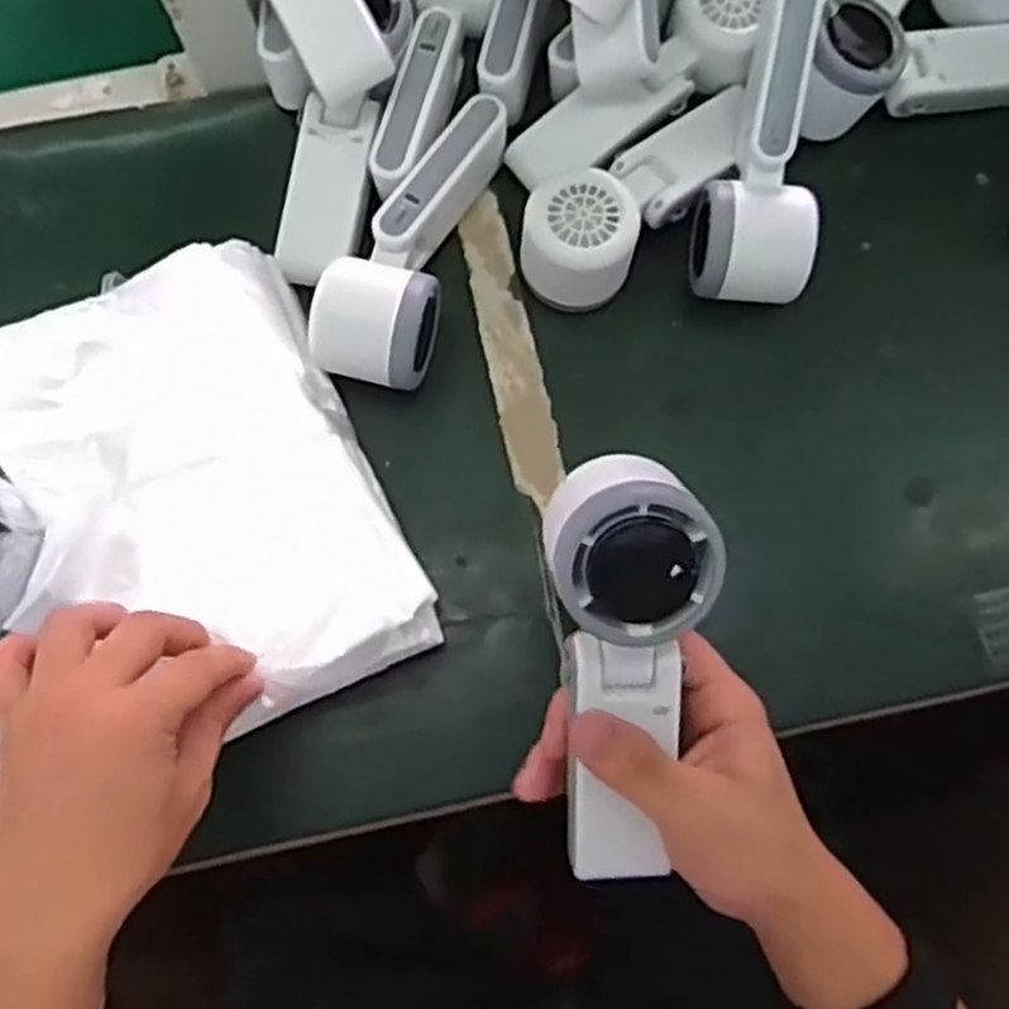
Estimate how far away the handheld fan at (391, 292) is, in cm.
49.3
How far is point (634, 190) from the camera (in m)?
0.48
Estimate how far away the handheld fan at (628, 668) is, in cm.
36.1
